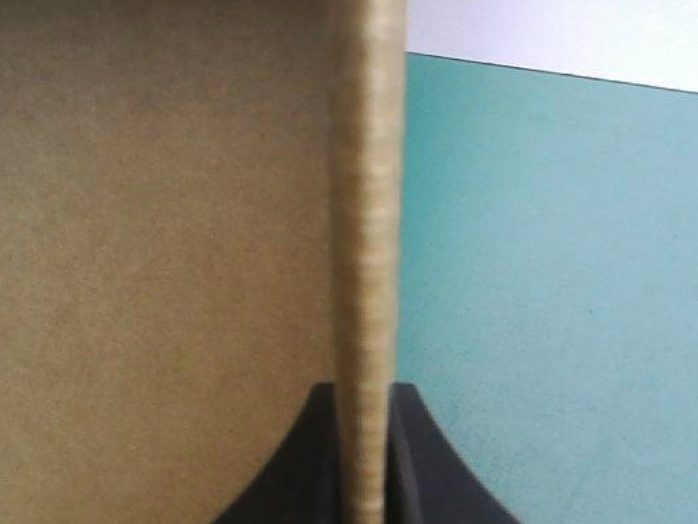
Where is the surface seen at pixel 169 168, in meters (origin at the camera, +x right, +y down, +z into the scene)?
(-0.049, -0.025, 0.183)

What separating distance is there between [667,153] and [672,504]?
265 millimetres

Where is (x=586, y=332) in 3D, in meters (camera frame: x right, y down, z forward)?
(0.165, 0.049, 0.469)

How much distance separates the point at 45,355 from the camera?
20.4 centimetres

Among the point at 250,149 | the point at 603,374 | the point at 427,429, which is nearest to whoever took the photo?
the point at 427,429

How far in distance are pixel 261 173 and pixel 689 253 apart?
40.9 centimetres

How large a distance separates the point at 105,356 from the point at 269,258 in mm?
60

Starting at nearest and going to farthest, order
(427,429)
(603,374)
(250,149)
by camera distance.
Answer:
(427,429) → (250,149) → (603,374)

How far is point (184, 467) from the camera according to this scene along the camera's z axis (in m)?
0.199

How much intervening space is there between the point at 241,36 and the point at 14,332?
0.366 ft

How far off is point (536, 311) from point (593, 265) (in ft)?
0.186

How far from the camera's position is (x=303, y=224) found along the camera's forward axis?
178mm

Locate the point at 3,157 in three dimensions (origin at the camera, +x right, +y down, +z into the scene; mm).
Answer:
(-97, -29, 192)

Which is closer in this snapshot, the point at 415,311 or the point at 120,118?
the point at 120,118

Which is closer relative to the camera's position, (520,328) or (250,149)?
(250,149)

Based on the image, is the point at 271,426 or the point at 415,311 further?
the point at 415,311

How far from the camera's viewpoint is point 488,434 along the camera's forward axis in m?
0.446

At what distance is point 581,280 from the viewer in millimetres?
487

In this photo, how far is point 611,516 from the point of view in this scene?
412 millimetres

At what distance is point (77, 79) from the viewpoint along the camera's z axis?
0.602ft

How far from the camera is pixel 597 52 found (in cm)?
57.2

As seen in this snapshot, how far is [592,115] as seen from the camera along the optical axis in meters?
0.555

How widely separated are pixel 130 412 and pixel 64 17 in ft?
0.368
